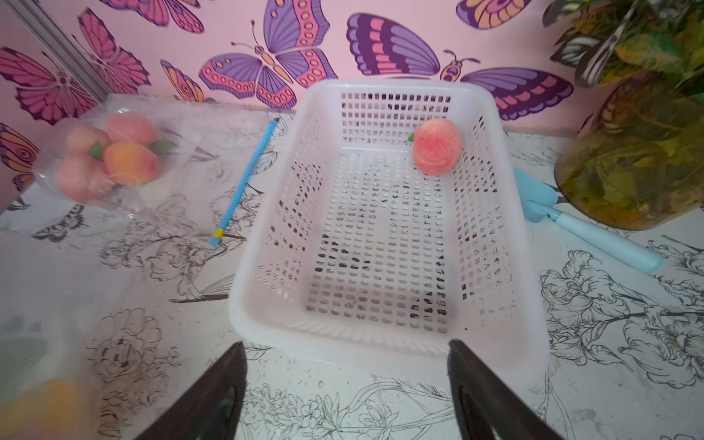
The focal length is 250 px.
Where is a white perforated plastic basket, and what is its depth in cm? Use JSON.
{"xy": [385, 264], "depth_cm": 33.4}
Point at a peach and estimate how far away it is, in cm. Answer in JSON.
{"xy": [130, 161], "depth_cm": 40.4}
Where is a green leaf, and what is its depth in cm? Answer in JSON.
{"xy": [96, 149], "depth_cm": 41.0}
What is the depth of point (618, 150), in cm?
30.3
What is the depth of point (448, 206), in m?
0.38
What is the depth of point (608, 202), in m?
0.34
